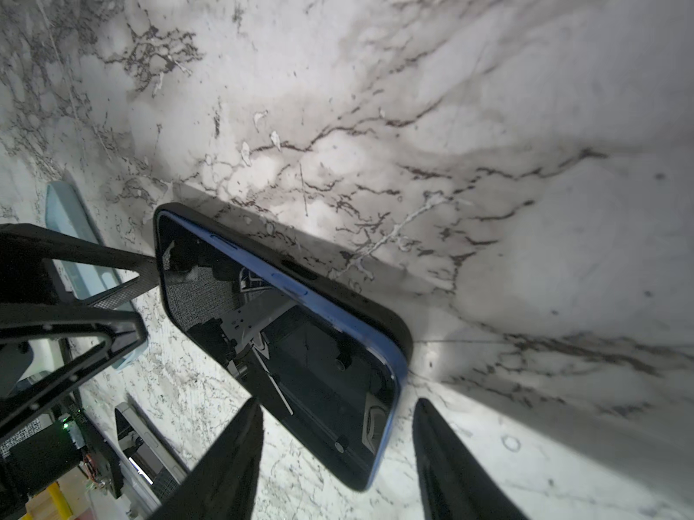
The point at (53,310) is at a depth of 12 centimeters.
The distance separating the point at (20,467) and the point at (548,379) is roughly 56 centimeters.
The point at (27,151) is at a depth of 27 centimeters.
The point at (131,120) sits 17 centimeters from the camera.
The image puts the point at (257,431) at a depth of 9 centimeters.
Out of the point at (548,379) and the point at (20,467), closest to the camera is the point at (548,379).
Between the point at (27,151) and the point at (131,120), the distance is 21 centimeters.
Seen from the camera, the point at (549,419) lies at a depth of 9 centimeters.
